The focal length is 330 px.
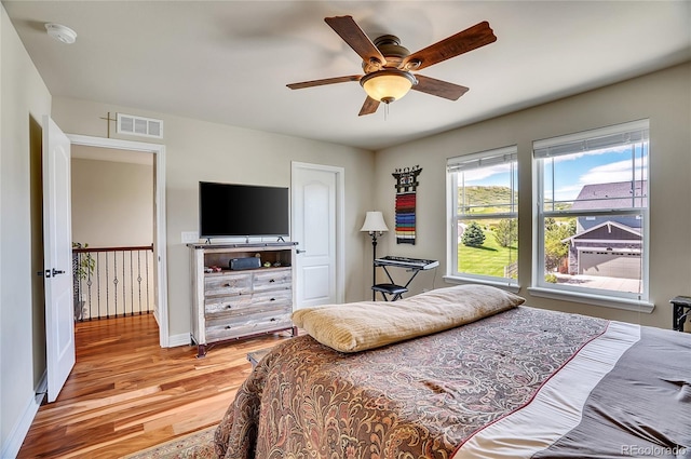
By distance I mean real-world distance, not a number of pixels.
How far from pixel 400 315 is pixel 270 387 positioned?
24.2 inches

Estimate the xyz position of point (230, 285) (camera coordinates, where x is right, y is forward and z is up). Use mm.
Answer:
(-1168, 3396, -570)

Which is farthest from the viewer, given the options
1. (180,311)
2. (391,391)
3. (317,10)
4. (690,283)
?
(180,311)

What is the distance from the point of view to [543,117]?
3135 millimetres

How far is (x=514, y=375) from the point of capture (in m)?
1.09

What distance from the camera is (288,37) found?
2.03 metres

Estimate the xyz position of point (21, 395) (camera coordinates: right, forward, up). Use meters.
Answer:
(-1.94, 2.00, -0.99)

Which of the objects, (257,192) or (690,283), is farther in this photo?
(257,192)

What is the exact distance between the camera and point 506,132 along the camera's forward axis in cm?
343

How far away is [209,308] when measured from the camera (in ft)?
10.8

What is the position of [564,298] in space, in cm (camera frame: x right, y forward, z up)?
(197, 302, -62)

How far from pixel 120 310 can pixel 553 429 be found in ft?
20.5

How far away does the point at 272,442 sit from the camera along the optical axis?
124cm

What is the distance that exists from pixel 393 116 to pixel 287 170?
4.94 feet

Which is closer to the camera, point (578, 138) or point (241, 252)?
point (578, 138)

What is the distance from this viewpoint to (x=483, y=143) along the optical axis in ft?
12.0

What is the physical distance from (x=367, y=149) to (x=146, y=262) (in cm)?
401

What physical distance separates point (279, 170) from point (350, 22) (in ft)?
9.36

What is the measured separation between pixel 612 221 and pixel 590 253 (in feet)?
1.05

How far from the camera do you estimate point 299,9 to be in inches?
69.7

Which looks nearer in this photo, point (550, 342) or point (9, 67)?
point (550, 342)

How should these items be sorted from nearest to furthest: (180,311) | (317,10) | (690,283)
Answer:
1. (317,10)
2. (690,283)
3. (180,311)

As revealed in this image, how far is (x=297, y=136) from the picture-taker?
4.28 meters
